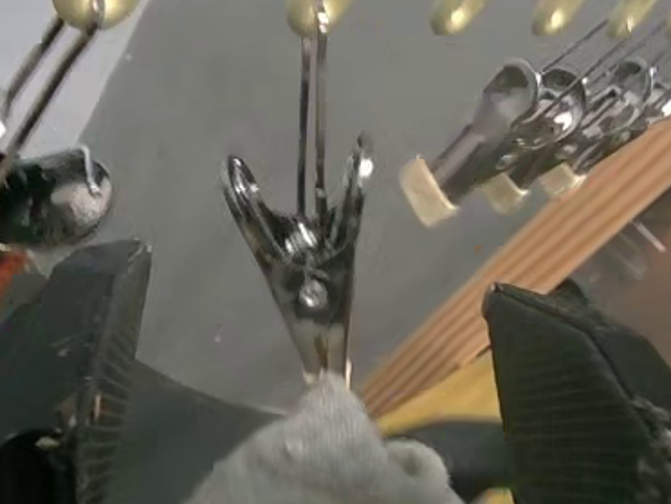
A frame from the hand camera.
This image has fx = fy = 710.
[request] i need the depth for the surface at column 514, row 349
A. 0.79 m
B. 0.41 m
C. 0.21 m
D. 0.11 m
[reply] D
[request] what is distance between the surface at column 74, row 286 and the surface at column 572, row 392
Roughly is fine.
[reply] 0.06 m
[request] The surface at column 74, row 286 — depth?
A. 0.08 m
B. 0.05 m
[reply] A
[request] Estimate depth: the surface at column 520, row 378.
A. 0.28 m
B. 0.47 m
C. 0.17 m
D. 0.10 m
[reply] D
[request] In this picture, how far from the camera is the surface at column 578, row 313?
A. 0.66 m
B. 0.35 m
C. 0.10 m
D. 0.18 m
[reply] C
[request] Relative to the surface at column 56, row 495, how far back does the surface at column 572, row 392 sit? Roughly is fine.
[reply] 0.02 m
[request] What's the as-the-crow-flies distance from the surface at column 514, row 349 to the surface at column 599, row 441?
A. 0.01 m
B. 0.03 m
[reply] B
[request] How far apart are the surface at column 56, row 495 and the surface at column 578, row 313 in real space, point to point?
A. 0.11 m
B. 0.07 m
C. 0.04 m
D. 0.02 m
[reply] B
